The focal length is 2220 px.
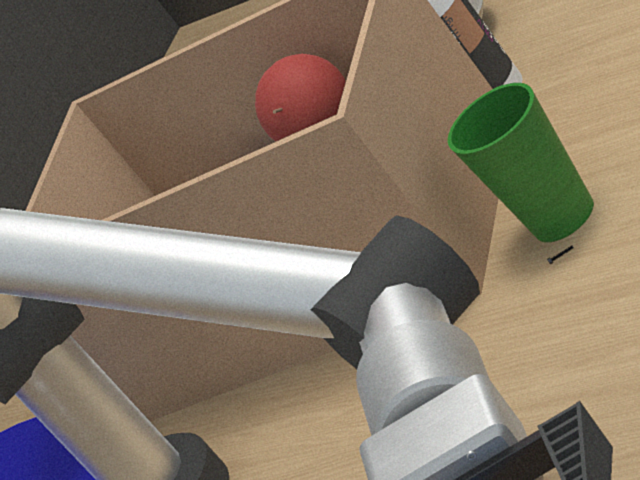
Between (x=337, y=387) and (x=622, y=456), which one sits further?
(x=337, y=387)

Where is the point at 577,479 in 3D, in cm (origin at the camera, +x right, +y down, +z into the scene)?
(12.6, 11.7, 108.1)

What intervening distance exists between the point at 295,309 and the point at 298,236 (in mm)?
224

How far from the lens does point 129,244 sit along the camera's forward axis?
1.325 metres

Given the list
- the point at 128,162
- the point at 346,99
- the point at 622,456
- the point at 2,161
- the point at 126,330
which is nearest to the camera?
the point at 622,456

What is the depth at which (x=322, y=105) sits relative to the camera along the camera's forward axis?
1593 millimetres

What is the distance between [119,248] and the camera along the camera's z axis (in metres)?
1.326

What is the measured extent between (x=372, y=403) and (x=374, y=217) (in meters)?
0.313

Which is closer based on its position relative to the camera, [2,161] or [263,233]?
[263,233]

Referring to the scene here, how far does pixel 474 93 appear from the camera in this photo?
1619 millimetres

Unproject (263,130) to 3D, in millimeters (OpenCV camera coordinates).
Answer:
(-43, -84, 1705)

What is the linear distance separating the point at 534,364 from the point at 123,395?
28.1 cm

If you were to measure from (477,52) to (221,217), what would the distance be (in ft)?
0.882

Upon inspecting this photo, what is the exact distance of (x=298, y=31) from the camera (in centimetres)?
163.8

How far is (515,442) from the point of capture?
113.2cm

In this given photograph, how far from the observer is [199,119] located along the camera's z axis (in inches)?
67.27

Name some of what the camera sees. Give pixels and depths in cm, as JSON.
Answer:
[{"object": "cup", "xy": [522, 161], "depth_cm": 146.1}]

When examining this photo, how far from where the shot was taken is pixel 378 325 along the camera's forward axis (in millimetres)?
1241
